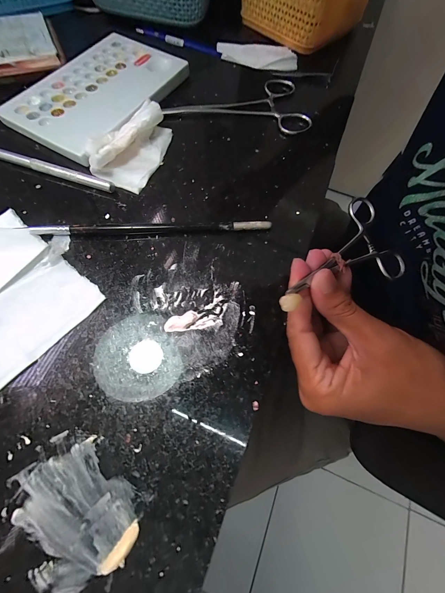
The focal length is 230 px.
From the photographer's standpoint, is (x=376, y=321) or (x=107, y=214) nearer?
(x=376, y=321)

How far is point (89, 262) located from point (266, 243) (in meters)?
0.125

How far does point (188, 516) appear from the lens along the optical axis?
4.56 inches

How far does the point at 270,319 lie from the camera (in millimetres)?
148

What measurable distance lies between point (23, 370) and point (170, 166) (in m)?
0.173

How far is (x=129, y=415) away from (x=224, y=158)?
20.1 cm

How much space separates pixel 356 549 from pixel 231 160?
1392 millimetres

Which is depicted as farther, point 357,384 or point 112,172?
point 112,172

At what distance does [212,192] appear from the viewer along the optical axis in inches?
7.11

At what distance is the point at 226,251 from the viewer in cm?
16.4

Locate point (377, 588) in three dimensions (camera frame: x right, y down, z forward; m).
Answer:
(0.522, 0.979, 0.819)

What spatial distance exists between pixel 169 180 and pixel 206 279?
9.3 centimetres

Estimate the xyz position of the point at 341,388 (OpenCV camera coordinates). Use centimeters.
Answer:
(6.9, 5.3, 13.6)

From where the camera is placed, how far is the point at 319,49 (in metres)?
0.284

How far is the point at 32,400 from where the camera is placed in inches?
5.07

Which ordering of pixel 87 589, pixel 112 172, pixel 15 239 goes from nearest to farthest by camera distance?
pixel 87 589 < pixel 15 239 < pixel 112 172

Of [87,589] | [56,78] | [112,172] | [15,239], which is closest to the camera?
[87,589]

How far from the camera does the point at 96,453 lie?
122 millimetres

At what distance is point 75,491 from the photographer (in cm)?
11.7

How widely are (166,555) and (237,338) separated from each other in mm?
104

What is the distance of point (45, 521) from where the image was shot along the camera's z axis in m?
0.113

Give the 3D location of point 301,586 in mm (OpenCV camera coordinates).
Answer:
(271, 987, 836)

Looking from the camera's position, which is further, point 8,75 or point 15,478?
point 8,75
